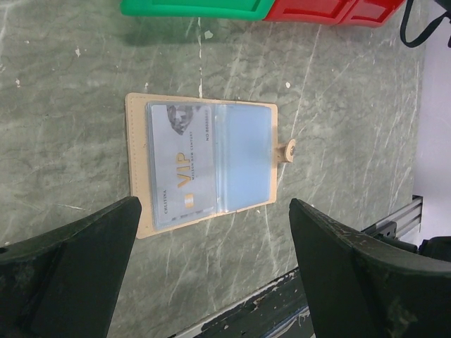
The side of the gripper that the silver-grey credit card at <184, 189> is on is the left.
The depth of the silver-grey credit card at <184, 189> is 229 millimetres.
